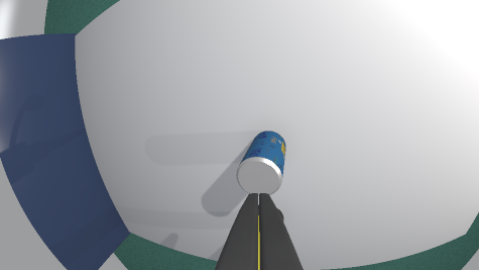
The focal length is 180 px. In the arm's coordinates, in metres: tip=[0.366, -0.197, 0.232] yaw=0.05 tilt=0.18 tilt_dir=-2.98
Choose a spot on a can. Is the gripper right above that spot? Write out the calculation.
Can: pixel (262, 164)
Going straight down, the gripper lands at: (280, 118)
Offset right in the picture ≈ -0.015 m
Offset up in the picture ≈ -0.031 m
Picture right, in the arm's axes = (cos(yaw), sin(yaw)) = (cos(0.05), sin(0.05)) = (0.999, 0.050)
Picture up, in the arm's axes = (-sin(yaw), cos(yaw)) = (-0.050, 0.999)
Move = offset right · picture right + offset up · picture up = -0.015 · (0.999, 0.050) + (-0.031) · (-0.050, 0.999) = (-0.013, -0.032) m
Target = tip + move = (0.366, -0.197) + (-0.013, -0.032) = (0.353, -0.229) m
Distance to move = √((-0.013)² + (-0.032)²) = 0.035 m
Lined up (within 0.02 m)? 0.035 ≥ 0.02, so no
